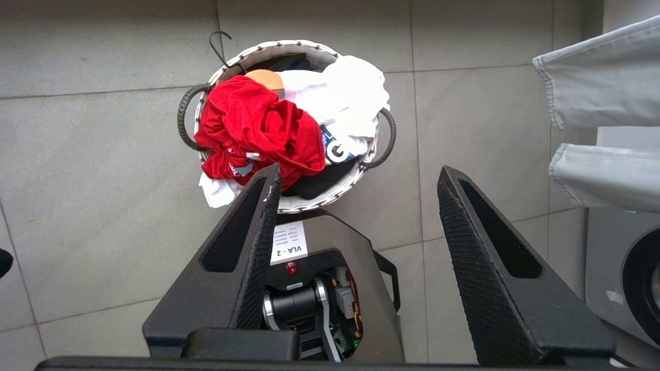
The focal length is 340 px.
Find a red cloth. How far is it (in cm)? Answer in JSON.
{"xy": [253, 122], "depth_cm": 59.2}
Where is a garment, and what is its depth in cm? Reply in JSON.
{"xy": [342, 96], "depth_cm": 71.0}
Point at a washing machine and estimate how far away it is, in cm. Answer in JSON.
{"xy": [622, 297], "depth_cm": 136.4}
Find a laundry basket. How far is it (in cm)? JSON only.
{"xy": [269, 50], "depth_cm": 68.7}
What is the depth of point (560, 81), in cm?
74.8
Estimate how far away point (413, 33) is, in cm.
113.5
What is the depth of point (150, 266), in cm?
101.0
